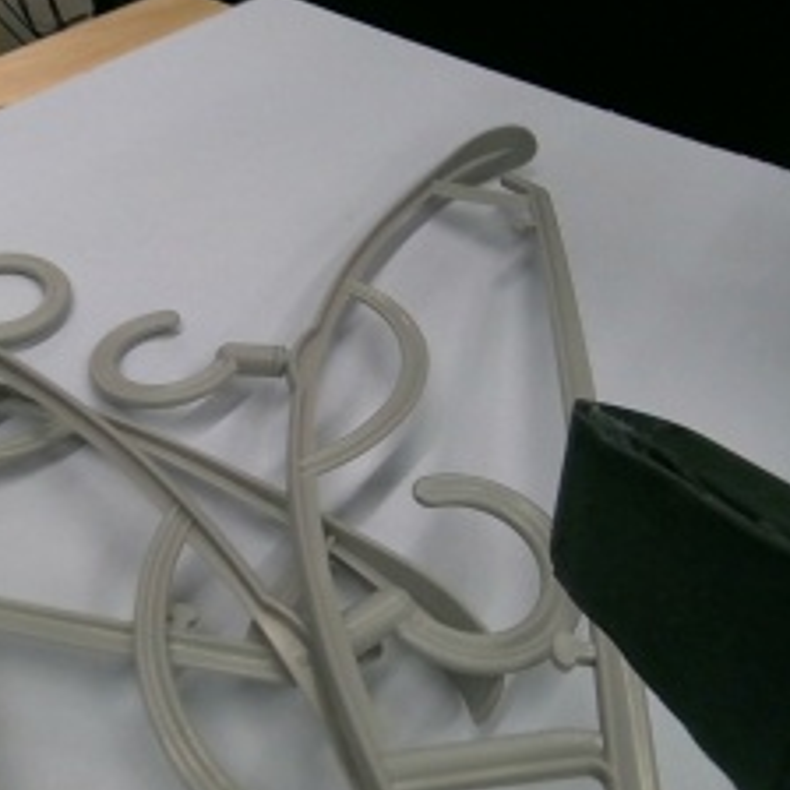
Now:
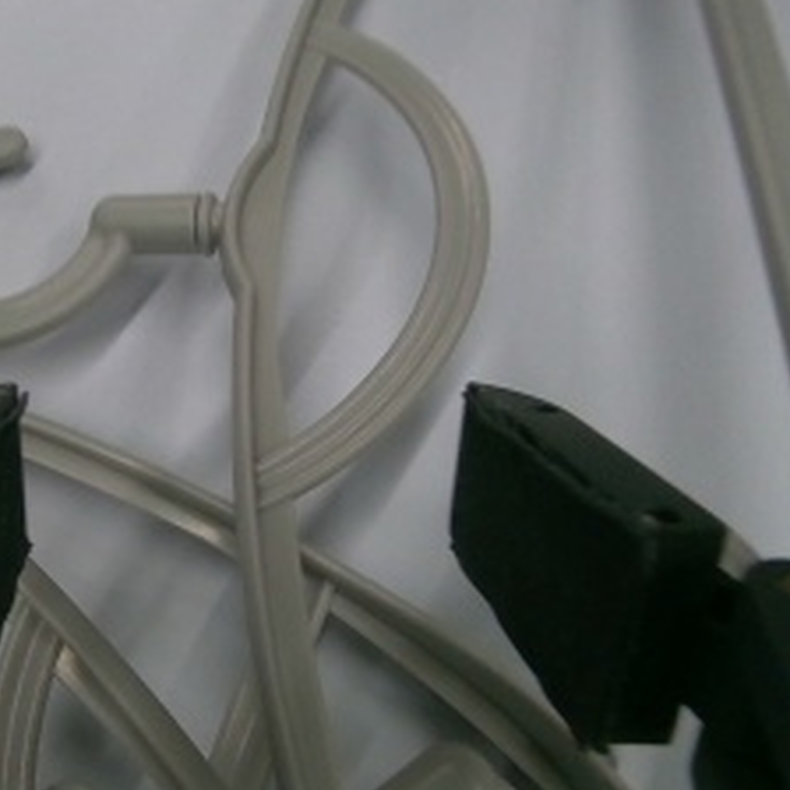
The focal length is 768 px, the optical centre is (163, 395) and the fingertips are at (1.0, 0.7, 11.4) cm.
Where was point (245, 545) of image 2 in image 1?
[293, 515]
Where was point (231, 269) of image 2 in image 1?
[292, 380]
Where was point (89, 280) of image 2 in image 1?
[213, 380]
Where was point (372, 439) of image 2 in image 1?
[364, 479]
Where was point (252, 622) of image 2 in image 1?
[297, 552]
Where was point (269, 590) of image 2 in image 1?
[306, 536]
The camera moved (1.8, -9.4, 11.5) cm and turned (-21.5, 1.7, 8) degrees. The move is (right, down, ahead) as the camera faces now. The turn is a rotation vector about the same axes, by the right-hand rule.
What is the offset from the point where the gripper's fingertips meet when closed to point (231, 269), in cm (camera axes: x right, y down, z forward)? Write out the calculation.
In image 1: (292, 380)
Lens distortion: small
Corrected for the turn = (292, 380) rotated by (21.5, -1.7, -8) degrees = (254, 58)
Parallax in y = 58 − 269 = -211 px
Pixels from centre = 58 − 395 = -337 px
Depth = (focal length × move down − pixels from centre × move ahead) / parallax = (768 × (-9.4) − (-337) × 11.5) / (-211) = (-7219.2 − (-3875.5)) / (-211) = -3343.7 / (-211) = 15.8 cm
Right of the camera = (x − centre x) × depth / focal length = (231 − 163) × 15.8 / 768 = 1.4 cm
Down from the camera = (y − centre y) × depth / focal length = (269 − 395) × 15.8 / 768 = -2.6 cm
Offset = (right, down, depth) − fingertips = (1.4, -2.6, 15.8) − (1.0, 0.7, 11.4) = (0.4, -3.3, 4.4) cm
If I closed now, would that point be between the fingertips? no
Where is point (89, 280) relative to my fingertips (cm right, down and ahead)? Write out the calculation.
In image 1: (213, 380)
Lens distortion: small
Corrected for the turn = (213, 380) rotated by (21.5, -1.7, -8) degrees = (169, 70)
Parallax in y = 70 − 280 = -210 px
Pixels from centre = 70 − 395 = -325 px
Depth = (focal length × move down − pixels from centre × move ahead) / parallax = (768 × (-9.4) − (-325) × 11.5) / (-210) = (-7219.2 − (-3737.5)) / (-210) = -3481.7 / (-210) = 16.6 cm
Right of the camera = (x − centre x) × depth / focal length = (89 − 163) × 16.6 / 768 = -1.6 cm
Down from the camera = (y − centre y) × depth / focal length = (280 − 395) × 16.6 / 768 = -2.5 cm
Offset = (right, down, depth) − fingertips = (-1.6, -2.5, 16.6) − (1.0, 0.7, 11.4) = (-2.6, -3.2, 5.2) cm
If I closed now, would that point be between the fingertips? no
